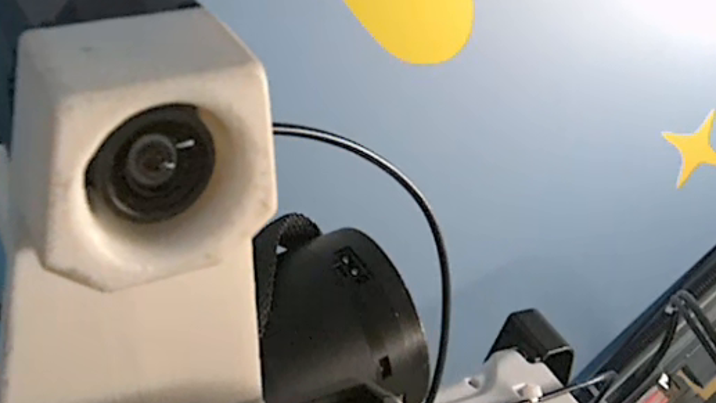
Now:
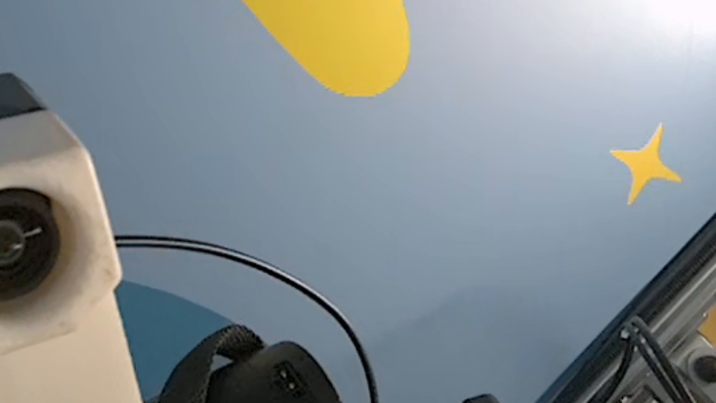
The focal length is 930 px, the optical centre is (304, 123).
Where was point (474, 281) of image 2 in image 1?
[522, 253]
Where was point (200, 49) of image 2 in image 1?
[272, 8]
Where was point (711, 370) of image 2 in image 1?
out of view
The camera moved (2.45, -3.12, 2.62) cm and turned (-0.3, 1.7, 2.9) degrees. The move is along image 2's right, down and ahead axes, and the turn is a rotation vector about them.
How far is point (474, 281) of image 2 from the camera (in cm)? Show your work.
Same point in image 1: (522, 253)
Lens distortion: small, but non-square pixels can throw off triangulation
Depth by eye ~ 75.2 cm
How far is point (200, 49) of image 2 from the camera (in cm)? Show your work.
Same point in image 1: (272, 8)
Lens distortion: small, but non-square pixels can throw off triangulation
Depth by eye ~ 64.4 cm
